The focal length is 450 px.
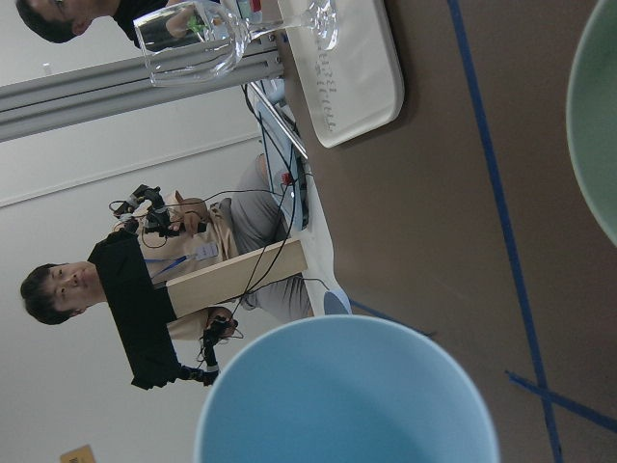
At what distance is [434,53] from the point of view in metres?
0.342

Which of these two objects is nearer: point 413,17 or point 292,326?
point 292,326

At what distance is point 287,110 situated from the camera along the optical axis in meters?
1.018

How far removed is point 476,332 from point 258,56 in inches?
18.47

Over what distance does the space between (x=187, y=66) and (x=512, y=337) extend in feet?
1.273

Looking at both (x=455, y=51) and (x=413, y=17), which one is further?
(x=413, y=17)

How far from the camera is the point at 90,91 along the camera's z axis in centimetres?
58.0

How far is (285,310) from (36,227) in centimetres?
153.4

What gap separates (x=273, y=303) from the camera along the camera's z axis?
1.598 metres

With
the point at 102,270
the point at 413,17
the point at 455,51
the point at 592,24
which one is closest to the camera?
the point at 592,24

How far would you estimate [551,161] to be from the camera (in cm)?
27.5

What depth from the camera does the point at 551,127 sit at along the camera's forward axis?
0.266 meters

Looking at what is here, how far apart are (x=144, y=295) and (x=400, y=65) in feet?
3.297

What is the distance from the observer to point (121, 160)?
237.8cm

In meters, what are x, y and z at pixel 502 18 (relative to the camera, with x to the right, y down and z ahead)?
(0.119, -0.132, 0.274)

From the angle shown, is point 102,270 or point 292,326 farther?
point 102,270

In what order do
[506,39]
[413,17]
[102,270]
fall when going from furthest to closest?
[102,270] > [413,17] > [506,39]

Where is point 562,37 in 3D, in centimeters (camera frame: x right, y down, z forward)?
(13.7, -10.7, 24.1)

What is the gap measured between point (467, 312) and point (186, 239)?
1397 mm

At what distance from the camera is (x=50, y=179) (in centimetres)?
228.8

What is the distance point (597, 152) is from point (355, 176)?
1.207 feet

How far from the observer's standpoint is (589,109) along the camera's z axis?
0.186 metres

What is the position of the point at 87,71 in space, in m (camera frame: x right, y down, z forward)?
(-0.284, -0.208, 0.573)
